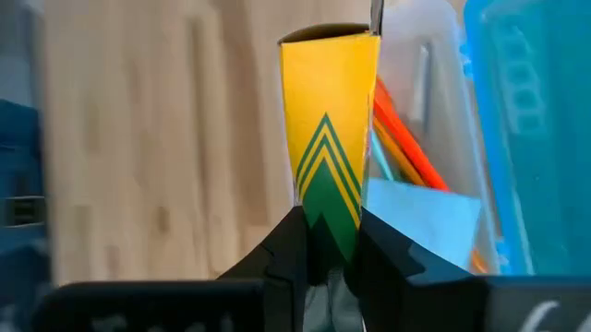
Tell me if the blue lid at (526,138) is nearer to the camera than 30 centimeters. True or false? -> true
